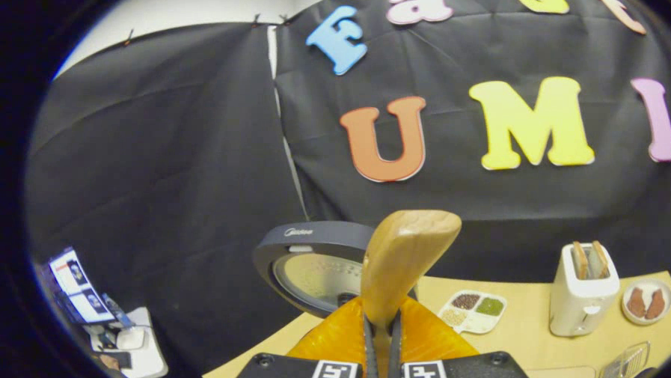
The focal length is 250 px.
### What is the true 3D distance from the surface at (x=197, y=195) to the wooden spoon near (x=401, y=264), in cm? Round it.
Around 104 centimeters

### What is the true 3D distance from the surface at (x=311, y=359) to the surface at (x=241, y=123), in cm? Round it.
Around 92 centimeters

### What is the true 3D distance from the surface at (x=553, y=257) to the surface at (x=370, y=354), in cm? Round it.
Around 80 centimeters

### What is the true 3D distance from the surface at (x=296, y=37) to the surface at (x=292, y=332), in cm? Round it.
Around 131 centimeters

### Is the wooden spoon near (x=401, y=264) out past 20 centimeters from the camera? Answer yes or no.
No

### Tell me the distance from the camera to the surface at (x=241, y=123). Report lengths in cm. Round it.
Around 84 centimeters

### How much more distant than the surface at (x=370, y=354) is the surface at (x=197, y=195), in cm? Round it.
Around 85 centimeters

